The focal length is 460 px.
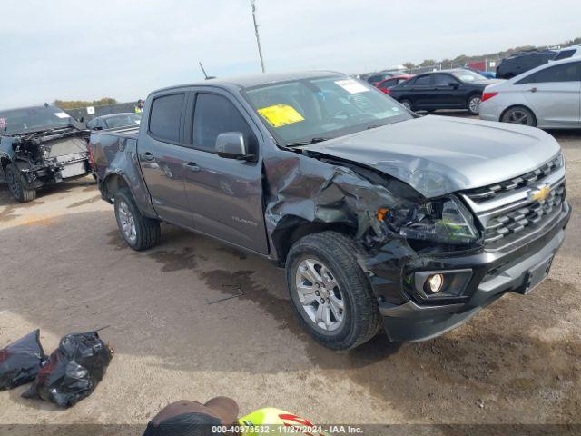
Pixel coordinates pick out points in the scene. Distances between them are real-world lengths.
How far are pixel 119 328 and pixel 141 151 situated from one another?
6.43 ft

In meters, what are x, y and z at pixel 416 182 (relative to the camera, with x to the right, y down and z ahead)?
(0.71, -0.20, 2.61)

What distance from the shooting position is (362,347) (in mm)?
3275

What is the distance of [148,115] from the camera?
16.5 feet

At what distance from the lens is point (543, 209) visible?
9.69 feet

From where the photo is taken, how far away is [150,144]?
484cm

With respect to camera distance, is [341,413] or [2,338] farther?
[2,338]

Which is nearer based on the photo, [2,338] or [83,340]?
[83,340]

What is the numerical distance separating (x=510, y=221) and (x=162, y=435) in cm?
216

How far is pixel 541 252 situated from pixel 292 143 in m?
1.82

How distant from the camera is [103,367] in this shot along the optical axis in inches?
131

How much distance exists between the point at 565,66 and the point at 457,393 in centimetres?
793

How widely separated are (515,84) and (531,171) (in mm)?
7149

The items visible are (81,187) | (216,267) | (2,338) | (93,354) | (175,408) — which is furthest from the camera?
(81,187)

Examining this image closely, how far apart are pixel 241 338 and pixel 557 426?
2.13 meters

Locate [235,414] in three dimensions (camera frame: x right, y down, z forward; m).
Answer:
(-0.28, 1.00, 2.35)

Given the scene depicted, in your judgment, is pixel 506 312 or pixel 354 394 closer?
pixel 354 394

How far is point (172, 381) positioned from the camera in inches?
125

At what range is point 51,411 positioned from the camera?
9.96ft

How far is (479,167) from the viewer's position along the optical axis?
104 inches

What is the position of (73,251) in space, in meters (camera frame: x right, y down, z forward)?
(-2.92, 0.45, 6.21)

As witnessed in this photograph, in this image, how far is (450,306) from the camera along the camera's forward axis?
2.62m

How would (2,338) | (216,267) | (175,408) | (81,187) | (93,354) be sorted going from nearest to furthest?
(175,408), (93,354), (2,338), (216,267), (81,187)
